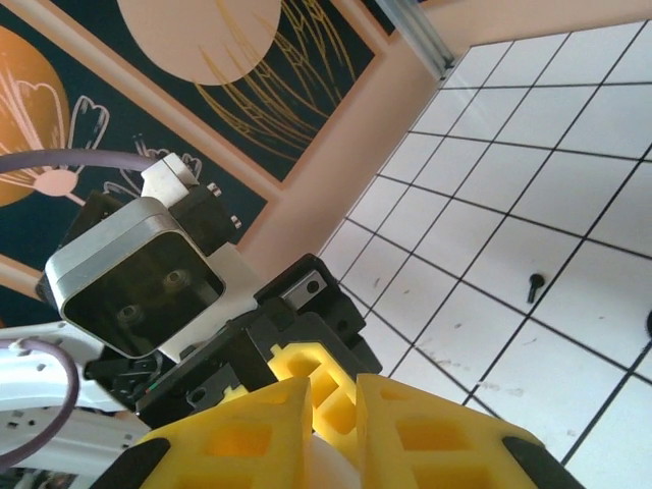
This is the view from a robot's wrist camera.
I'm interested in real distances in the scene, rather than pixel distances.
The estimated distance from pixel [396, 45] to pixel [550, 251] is 544 mm.
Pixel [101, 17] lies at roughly 576 mm from the camera.
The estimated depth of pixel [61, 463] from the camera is 398 mm.
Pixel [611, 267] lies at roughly 381 mm from the camera.
